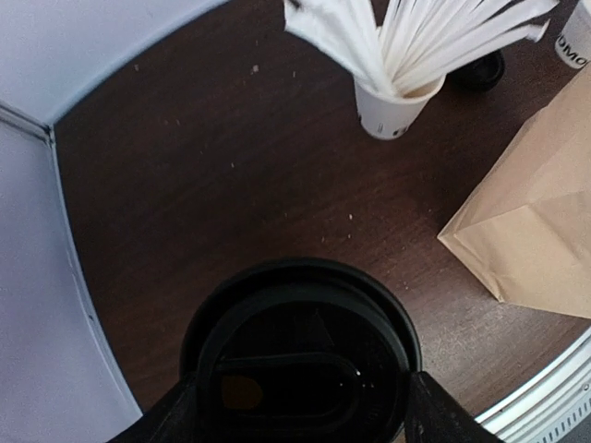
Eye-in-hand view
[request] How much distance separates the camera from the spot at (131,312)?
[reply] 0.357 m
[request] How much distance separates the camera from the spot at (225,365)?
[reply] 0.088 m
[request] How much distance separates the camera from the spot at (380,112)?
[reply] 0.270 m
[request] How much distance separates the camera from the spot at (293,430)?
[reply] 0.087 m
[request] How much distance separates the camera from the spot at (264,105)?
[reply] 0.369 m
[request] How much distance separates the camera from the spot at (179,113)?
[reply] 0.384 m
